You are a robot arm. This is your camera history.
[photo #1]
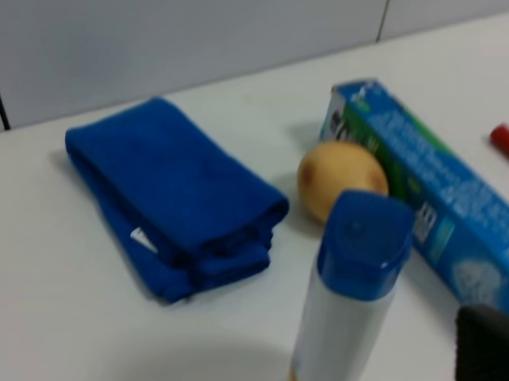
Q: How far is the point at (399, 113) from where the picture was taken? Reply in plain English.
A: About 0.459 m.
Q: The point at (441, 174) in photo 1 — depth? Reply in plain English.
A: Maybe 0.410 m.
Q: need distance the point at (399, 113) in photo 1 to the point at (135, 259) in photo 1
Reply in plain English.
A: Somewhere around 0.239 m.
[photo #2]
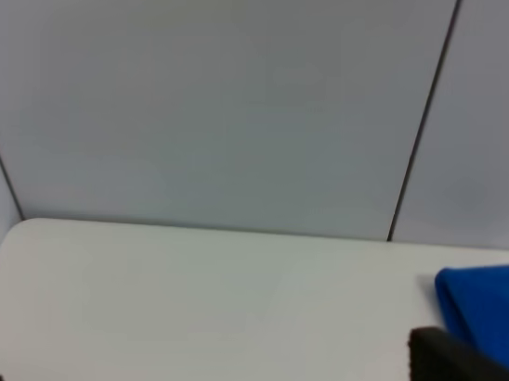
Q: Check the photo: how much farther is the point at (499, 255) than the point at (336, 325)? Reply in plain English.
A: The point at (499, 255) sits 0.084 m further back.
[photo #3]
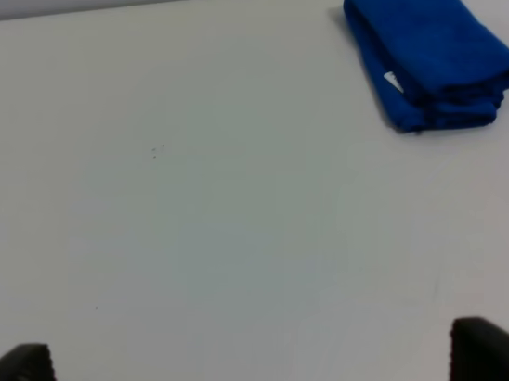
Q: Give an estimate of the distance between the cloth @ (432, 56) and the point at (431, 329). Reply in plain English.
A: I get 0.222 m.
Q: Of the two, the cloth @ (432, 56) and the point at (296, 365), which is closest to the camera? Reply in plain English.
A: That's the point at (296, 365).
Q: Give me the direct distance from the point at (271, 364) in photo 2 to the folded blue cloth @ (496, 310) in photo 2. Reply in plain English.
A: About 0.211 m apart.
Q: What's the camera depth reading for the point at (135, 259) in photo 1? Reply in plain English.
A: Approximately 0.382 m.
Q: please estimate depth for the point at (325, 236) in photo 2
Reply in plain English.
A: About 0.611 m.
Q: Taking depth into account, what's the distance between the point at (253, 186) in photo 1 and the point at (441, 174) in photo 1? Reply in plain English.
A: About 0.137 m, straight-line.
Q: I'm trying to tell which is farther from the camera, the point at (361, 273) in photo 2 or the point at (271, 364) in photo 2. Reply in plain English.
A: The point at (361, 273) in photo 2 is deeper.
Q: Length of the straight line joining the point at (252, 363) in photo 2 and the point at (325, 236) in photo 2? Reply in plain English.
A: Just about 0.177 m.
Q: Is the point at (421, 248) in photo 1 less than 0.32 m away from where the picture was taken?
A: Nope.
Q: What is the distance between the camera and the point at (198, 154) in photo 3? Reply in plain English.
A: Roughly 0.408 m.
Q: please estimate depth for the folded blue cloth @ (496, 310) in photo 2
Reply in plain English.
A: About 0.516 m.
